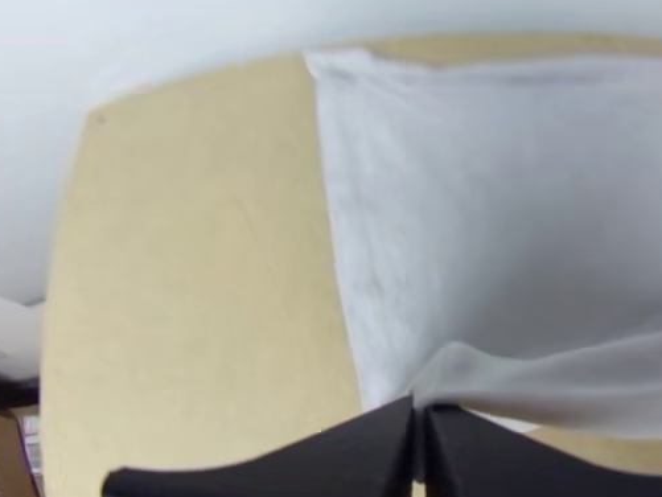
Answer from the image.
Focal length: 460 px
The actual distance between the spot at pixel (54, 267) and the spot at pixel (172, 23) is close to 0.256m.
Of the pair the spot at pixel (418, 177) and the spot at pixel (172, 23), the one farther out is the spot at pixel (172, 23).
The spot at pixel (387, 340) has a depth from the camera of 0.288m.
